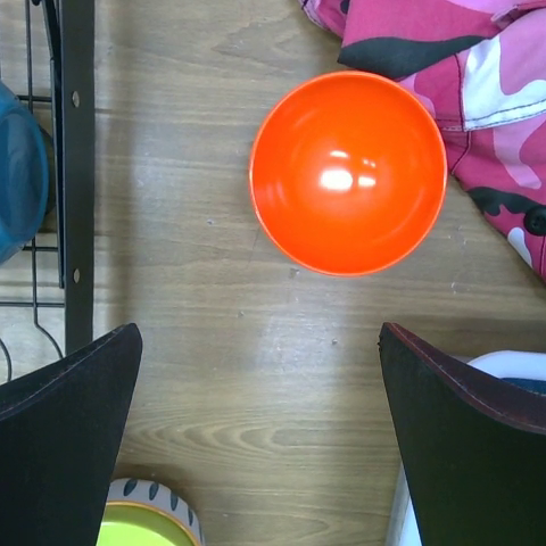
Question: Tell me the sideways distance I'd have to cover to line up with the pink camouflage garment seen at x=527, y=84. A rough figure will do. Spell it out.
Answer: right: fourteen centimetres

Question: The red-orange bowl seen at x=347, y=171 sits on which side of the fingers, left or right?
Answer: right

